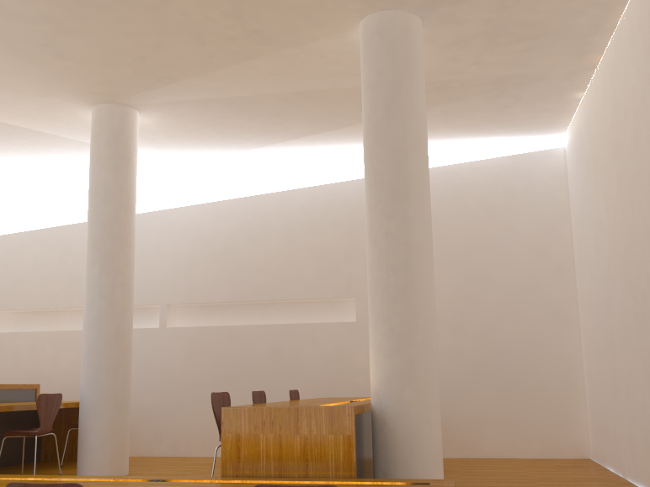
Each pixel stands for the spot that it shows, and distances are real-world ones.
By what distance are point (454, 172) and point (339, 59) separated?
8.66 feet

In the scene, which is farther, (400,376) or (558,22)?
(558,22)

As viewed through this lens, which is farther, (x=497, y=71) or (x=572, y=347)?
(x=572, y=347)

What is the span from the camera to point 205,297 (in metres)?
8.20

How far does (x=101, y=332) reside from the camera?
249 inches

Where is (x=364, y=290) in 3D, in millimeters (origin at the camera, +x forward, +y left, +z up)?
(7907, -421, -498)

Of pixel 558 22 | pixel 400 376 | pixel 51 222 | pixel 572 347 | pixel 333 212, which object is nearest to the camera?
pixel 400 376

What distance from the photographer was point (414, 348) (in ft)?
14.9

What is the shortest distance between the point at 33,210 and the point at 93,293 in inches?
120

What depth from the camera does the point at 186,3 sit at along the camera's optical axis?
4.93 m

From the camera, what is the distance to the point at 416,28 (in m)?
5.00

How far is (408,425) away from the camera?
4.45 meters

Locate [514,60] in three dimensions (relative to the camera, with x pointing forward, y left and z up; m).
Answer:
(5.81, -1.46, 1.42)

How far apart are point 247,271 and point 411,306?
3848mm

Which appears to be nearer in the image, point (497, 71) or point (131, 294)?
point (497, 71)

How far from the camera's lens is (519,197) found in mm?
7807

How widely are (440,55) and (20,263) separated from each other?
5.61m

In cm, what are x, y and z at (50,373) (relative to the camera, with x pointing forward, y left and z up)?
(836, 310, -147)

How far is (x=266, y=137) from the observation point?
760cm

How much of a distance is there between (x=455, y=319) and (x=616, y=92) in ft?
10.1

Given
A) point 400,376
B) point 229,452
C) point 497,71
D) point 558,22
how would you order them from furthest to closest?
1. point 497,71
2. point 558,22
3. point 400,376
4. point 229,452

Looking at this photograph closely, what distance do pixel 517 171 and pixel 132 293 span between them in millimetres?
4110

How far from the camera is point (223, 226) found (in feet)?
27.3
